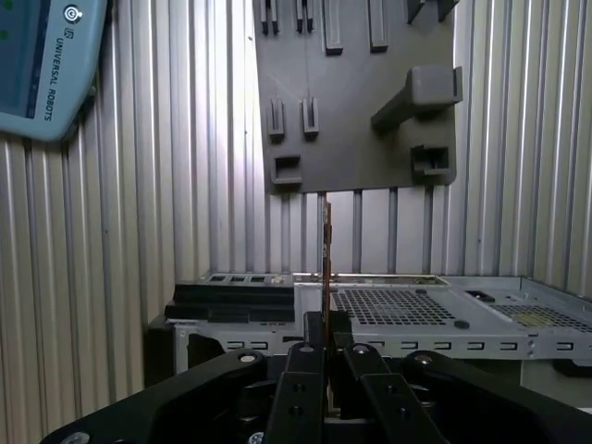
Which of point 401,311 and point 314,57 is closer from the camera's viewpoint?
point 401,311

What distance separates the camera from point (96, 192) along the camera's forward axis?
394mm

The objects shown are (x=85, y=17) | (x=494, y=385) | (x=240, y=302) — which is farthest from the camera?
(x=85, y=17)

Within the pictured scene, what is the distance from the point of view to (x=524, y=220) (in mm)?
403

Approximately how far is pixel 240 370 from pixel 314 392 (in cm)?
2.7

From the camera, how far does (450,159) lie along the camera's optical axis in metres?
0.356

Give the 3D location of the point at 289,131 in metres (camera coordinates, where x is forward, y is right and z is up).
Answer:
(0.385, -0.007, 0.099)

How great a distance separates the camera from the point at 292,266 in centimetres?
40.4

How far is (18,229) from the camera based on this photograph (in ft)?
1.306

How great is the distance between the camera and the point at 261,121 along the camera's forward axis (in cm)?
38.6

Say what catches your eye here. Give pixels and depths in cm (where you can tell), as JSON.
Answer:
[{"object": "tray", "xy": [351, 139], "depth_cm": 38.8}, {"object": "teach pendant", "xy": [46, 65], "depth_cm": 34.8}, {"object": "ram", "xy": [326, 251]}]

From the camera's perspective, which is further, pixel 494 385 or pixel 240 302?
pixel 240 302

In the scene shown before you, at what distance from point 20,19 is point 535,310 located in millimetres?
553

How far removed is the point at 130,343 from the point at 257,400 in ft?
1.168

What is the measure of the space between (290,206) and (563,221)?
30.4 centimetres

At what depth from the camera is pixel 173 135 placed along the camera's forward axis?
1.285ft

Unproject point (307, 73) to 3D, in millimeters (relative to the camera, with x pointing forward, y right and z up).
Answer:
(381, 11, 159)

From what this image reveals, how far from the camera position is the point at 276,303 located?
261 mm
